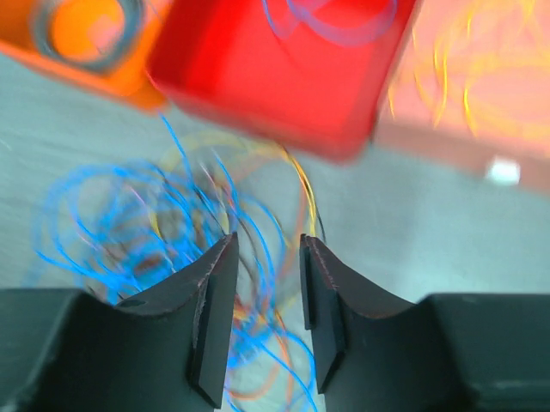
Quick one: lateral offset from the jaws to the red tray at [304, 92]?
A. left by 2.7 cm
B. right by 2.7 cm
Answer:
B
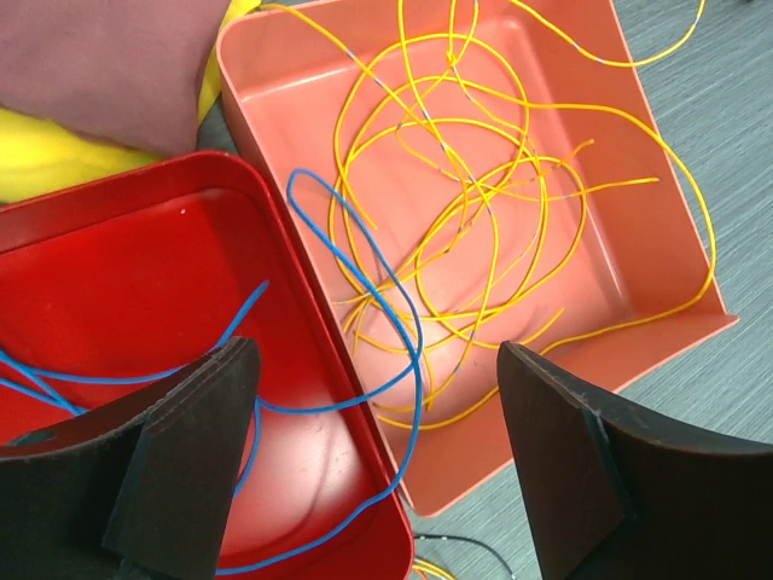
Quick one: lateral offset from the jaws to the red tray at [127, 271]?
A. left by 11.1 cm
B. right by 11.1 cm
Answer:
A
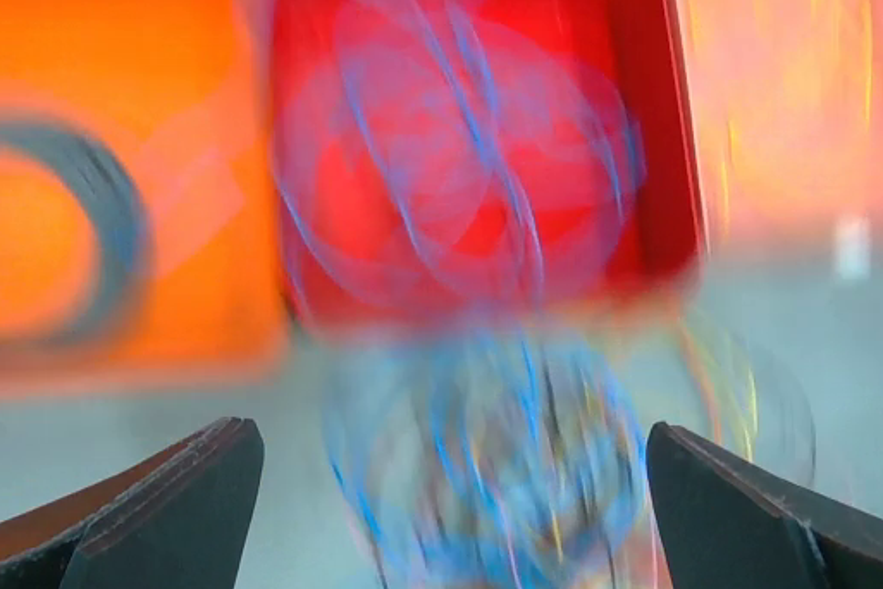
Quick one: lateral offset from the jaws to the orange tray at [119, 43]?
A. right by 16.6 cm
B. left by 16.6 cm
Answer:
B
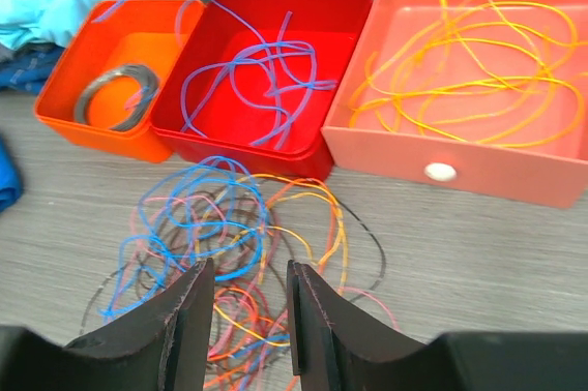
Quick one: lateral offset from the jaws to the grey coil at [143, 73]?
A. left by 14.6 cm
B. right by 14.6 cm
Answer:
A
